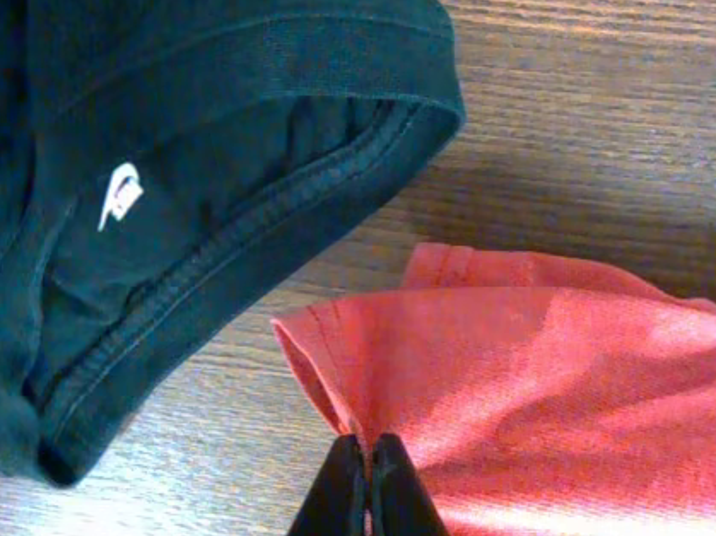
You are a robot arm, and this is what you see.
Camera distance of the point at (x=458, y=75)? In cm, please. Roughly 14.5 centimetres.
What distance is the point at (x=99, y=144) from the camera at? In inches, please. Around 5.1 inches.
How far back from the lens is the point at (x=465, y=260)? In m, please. Approximately 0.151 metres.
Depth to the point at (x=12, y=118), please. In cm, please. It's about 13.5 centimetres away.
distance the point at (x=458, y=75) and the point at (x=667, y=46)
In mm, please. About 53 millimetres apart.
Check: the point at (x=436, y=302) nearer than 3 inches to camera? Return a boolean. false
